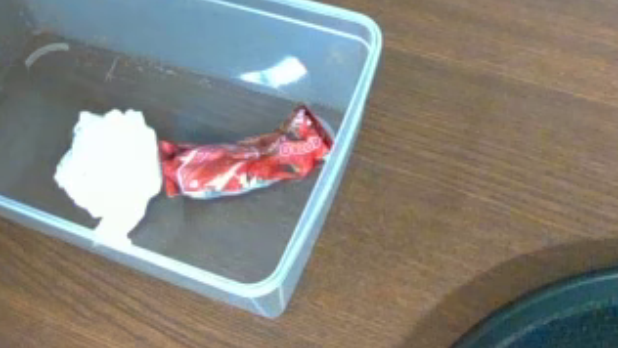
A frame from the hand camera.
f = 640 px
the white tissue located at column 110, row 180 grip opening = 0.07 m
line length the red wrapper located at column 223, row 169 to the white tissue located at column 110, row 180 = 0.08 m
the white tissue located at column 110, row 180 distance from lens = 0.44 m
